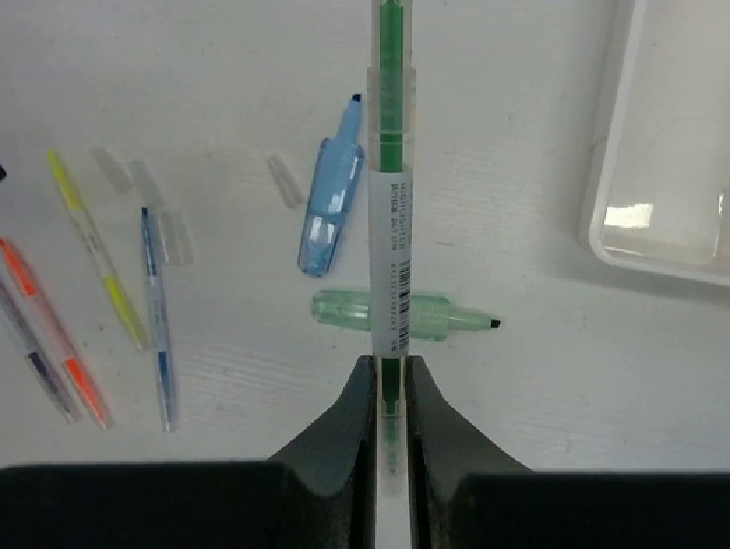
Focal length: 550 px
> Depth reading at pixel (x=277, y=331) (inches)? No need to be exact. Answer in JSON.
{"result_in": 14}
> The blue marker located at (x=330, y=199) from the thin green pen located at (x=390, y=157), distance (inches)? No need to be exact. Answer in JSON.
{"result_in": 9}
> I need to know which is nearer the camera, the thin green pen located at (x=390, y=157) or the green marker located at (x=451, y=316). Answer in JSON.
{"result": "thin green pen"}
